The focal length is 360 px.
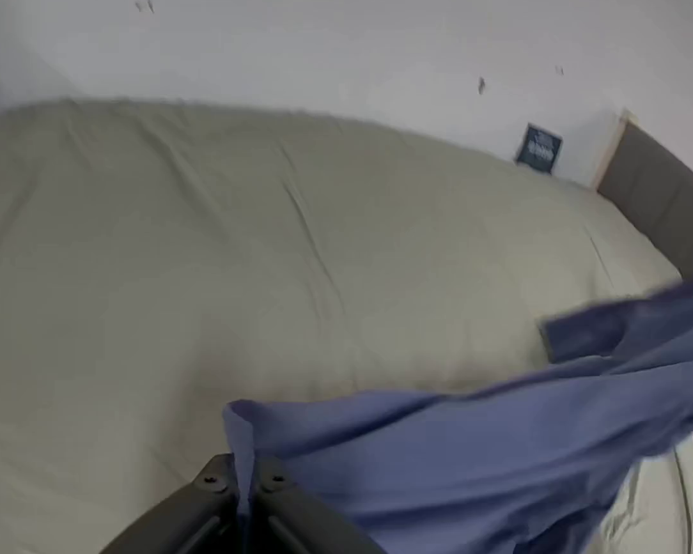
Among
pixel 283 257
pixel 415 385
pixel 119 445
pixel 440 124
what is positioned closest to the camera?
pixel 119 445

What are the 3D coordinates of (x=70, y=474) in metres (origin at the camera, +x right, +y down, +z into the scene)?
(-0.212, 0.162, 0.201)

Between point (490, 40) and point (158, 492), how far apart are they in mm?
1247

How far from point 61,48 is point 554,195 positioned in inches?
58.19

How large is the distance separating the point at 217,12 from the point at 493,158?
0.873m

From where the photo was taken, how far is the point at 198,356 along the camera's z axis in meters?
0.319

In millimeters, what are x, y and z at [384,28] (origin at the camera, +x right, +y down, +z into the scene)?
(148, -674, 864)

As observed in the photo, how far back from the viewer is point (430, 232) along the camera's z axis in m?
0.582

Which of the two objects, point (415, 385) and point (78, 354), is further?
point (415, 385)

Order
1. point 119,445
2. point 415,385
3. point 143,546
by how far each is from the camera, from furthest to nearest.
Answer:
1. point 415,385
2. point 119,445
3. point 143,546

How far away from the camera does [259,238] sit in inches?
18.40

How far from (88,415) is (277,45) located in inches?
38.47

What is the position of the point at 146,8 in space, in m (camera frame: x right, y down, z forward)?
(-0.476, -0.755, 0.708)

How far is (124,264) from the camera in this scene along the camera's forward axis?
14.79 inches

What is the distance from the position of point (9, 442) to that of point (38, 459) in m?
0.036

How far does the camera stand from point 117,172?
1.719 feet

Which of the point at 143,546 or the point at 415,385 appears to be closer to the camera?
the point at 143,546

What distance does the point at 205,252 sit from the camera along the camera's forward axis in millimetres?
423

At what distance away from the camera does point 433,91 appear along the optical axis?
0.998 metres

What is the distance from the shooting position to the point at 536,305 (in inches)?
20.54

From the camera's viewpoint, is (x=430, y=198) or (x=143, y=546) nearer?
(x=143, y=546)

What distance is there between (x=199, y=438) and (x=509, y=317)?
416 mm

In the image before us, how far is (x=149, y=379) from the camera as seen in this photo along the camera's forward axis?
287 mm
